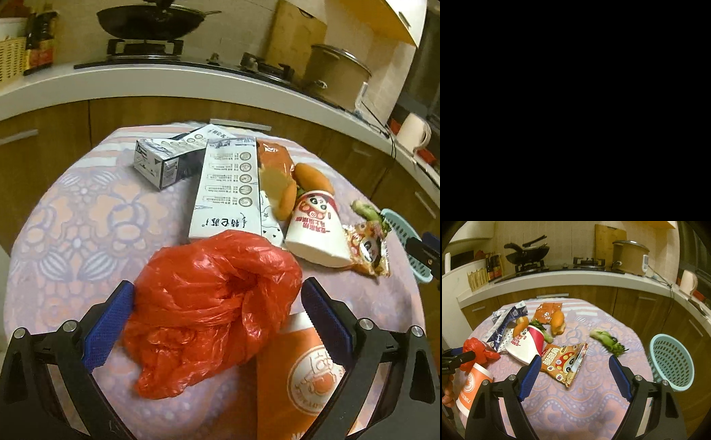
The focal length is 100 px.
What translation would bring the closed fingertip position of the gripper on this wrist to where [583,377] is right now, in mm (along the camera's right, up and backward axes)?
(12, -50, -49)

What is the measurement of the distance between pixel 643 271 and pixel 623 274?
22.6 centimetres

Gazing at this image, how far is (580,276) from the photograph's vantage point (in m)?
0.37

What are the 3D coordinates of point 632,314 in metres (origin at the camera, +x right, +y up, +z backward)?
(0.327, 0.090, -0.533)

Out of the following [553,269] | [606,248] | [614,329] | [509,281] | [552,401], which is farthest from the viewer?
[606,248]

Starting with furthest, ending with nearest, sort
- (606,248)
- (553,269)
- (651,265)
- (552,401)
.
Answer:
(651,265)
(606,248)
(553,269)
(552,401)

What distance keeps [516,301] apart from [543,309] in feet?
0.74

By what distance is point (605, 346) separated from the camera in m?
0.23

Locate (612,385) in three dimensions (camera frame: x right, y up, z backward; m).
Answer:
(0.067, -0.101, -0.163)

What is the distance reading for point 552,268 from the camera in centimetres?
47.6

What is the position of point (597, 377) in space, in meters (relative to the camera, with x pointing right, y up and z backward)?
(0.039, -0.088, -0.177)

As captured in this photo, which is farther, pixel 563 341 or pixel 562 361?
pixel 563 341

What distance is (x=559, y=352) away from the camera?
21.9 centimetres

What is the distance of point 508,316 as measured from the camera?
23.2cm

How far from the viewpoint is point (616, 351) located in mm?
213

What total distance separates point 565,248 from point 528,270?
455 millimetres

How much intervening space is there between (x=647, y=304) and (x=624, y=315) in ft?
0.56

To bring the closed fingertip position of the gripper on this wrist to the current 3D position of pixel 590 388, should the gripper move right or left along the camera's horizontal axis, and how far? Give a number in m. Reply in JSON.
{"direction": "right", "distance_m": 0.023}

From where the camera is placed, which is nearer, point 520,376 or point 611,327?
point 520,376

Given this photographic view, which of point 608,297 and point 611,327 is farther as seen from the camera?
point 608,297

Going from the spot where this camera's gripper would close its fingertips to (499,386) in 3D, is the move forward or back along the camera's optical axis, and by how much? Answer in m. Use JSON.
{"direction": "back", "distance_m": 0.077}

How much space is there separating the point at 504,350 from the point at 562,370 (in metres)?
0.15

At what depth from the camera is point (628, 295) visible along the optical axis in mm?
451

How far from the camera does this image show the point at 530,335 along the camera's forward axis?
0.20m

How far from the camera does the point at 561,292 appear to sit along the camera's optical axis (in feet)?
1.39

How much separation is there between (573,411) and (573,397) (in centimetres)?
2.5

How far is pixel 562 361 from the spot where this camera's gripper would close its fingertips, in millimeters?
85
